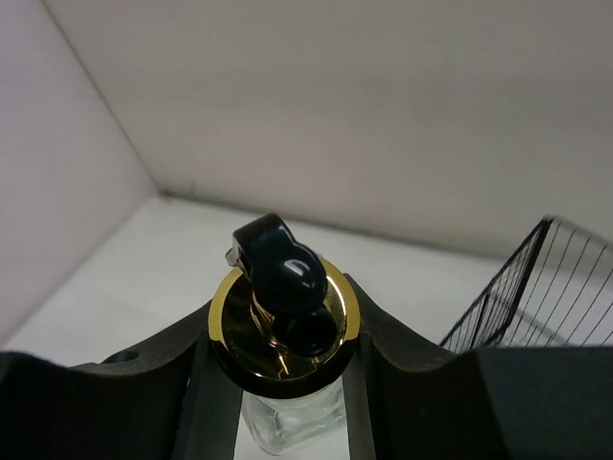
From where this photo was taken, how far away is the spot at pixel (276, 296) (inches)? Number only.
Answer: 3.6
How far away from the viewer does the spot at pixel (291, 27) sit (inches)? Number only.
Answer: 19.6
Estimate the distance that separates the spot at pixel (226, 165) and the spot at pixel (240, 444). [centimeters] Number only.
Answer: 47.9
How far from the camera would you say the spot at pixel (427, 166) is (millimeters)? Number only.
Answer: 564
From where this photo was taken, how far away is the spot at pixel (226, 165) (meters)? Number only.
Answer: 0.746
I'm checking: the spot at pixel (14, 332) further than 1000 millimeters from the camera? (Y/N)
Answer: N
